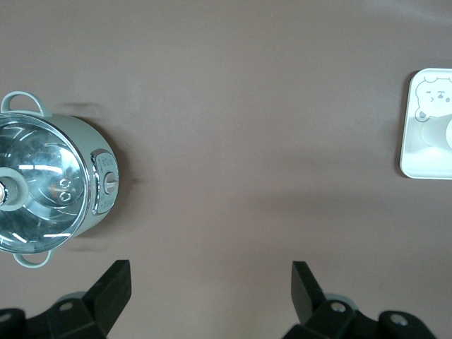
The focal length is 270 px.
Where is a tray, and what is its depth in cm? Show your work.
Position in the image: (424, 152)
Edges: (425, 68), (425, 179)
Span in pixels = 179 − 68 = 111 px
Real span ≈ 22.2 cm
Distance = focal length × real span ÷ span in pixels = 270 × 22.2 ÷ 111 = 54.0 cm
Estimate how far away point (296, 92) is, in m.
0.56
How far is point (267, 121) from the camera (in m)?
0.57
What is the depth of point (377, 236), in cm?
59.6
